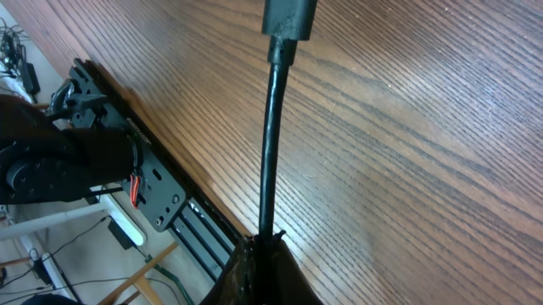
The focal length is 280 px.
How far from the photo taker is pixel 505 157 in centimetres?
19.3

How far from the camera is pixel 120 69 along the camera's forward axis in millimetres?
353

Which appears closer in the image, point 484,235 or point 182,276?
point 484,235

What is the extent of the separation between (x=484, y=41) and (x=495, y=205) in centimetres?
11.7

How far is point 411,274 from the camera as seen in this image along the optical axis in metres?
0.227

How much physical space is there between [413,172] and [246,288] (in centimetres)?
19.9

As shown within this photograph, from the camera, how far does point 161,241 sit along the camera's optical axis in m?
1.562

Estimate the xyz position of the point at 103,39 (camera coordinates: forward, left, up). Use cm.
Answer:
(36.0, 21.8, 14.8)

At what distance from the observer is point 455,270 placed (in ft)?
0.700

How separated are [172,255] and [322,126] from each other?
4.860ft

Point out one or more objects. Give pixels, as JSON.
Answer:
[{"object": "charger", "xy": [270, 144]}]

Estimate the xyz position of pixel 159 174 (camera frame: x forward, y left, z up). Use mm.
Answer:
(310, 123, -27)

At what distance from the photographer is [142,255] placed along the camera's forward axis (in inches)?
64.72

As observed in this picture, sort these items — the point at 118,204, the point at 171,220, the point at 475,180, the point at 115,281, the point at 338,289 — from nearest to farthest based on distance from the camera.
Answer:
the point at 475,180, the point at 338,289, the point at 171,220, the point at 118,204, the point at 115,281

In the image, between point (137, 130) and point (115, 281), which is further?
point (115, 281)

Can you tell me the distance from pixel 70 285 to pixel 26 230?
810 millimetres

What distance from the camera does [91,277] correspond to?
191.6 cm

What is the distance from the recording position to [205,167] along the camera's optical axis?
309mm
